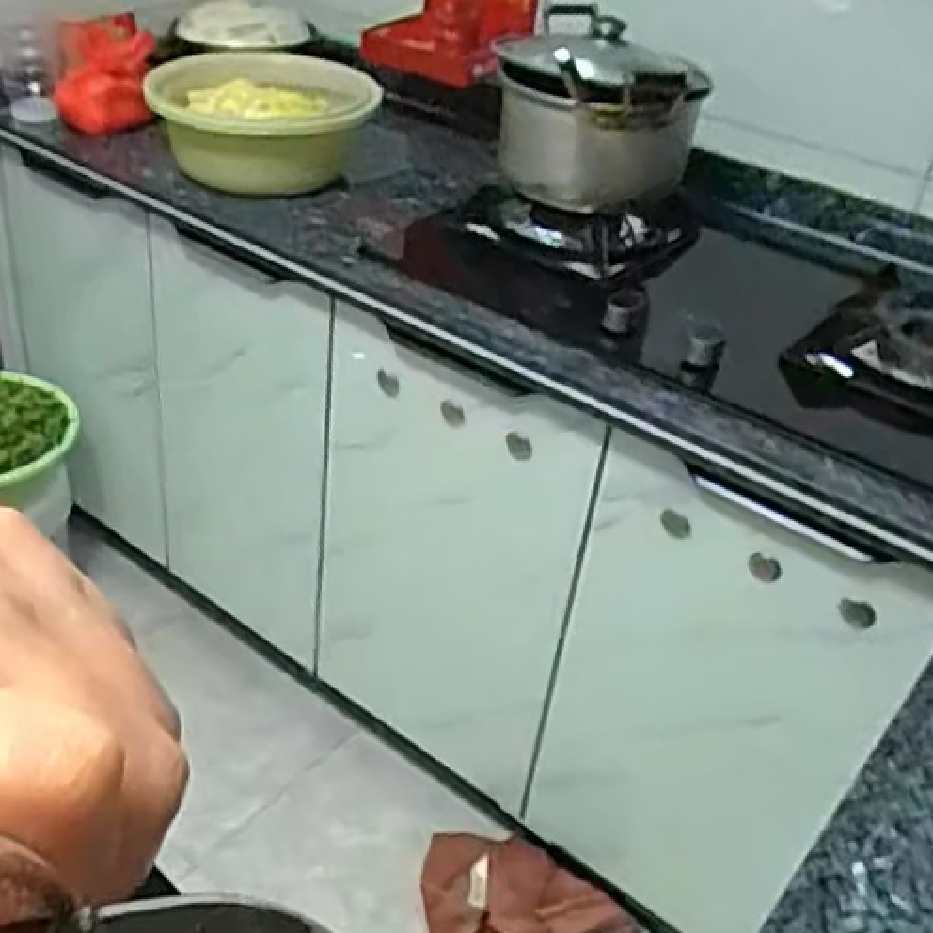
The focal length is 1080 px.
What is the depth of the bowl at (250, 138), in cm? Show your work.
Edge pixels: (144, 99), (383, 99)
Physical size ≈ 34.5 cm
Apparent size = 383 − 144 = 239 px
Distance from the camera = focal length × physical size / apparent size = 1080 × 34.5 / 239 = 155.9 cm
